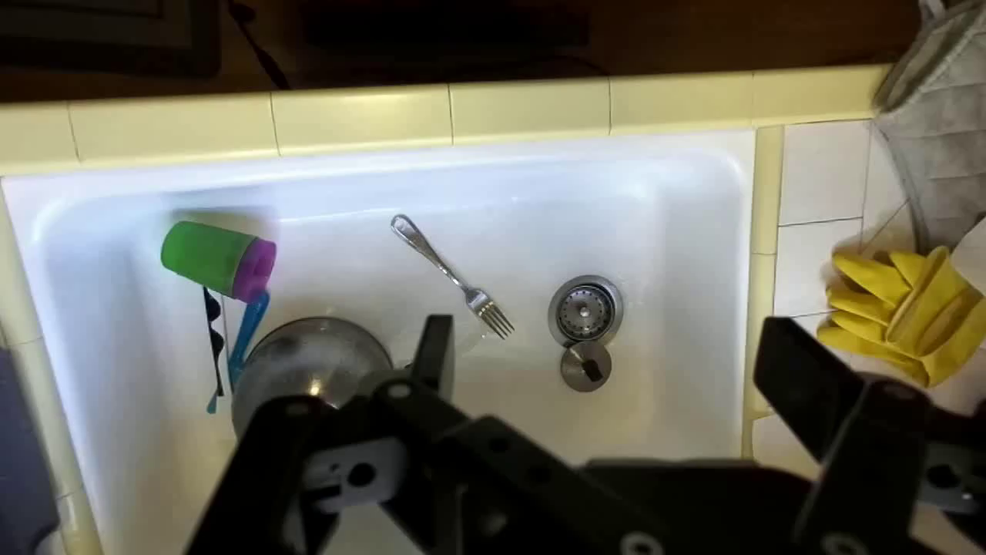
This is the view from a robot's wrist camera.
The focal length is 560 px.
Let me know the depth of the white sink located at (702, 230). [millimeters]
723
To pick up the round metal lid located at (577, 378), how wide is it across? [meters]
0.074
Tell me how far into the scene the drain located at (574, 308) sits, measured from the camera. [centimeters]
79.2
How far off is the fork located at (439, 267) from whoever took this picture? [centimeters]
73.4
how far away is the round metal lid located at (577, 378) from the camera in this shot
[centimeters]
80.6
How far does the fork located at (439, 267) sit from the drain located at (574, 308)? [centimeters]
20.0
